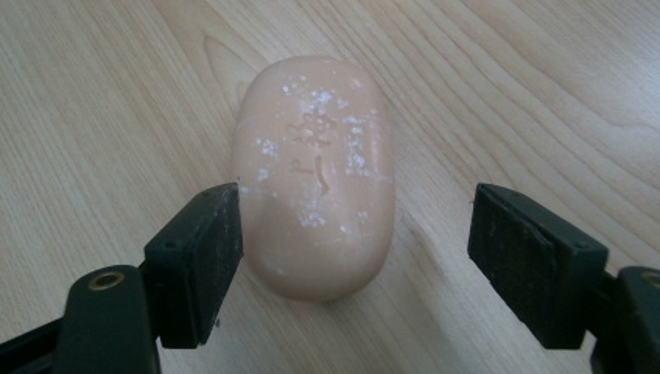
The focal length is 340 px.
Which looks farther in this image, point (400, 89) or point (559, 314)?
point (400, 89)

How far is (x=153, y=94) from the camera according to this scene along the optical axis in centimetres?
14.9

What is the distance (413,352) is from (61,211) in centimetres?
14.6

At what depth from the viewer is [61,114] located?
14.7cm

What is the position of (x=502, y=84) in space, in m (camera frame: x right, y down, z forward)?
(0.077, -0.045, 0.149)

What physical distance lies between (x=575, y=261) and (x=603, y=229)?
0.091 metres

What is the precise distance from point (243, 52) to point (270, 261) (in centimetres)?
10.1

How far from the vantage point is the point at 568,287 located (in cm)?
6.4

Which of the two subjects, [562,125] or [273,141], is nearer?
[273,141]

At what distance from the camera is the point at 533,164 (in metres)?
0.138

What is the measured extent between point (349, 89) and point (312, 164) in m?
0.031

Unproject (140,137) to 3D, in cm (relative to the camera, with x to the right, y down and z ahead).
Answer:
(-8.0, -2.1, 14.3)

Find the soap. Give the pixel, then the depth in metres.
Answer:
(315, 176), 0.109 metres

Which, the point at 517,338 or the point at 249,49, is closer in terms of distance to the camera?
the point at 517,338

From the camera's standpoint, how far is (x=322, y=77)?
0.121 meters

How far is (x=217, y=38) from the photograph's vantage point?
15.7cm

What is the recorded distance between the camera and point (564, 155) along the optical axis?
5.49 inches

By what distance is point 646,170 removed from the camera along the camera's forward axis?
13.7 centimetres
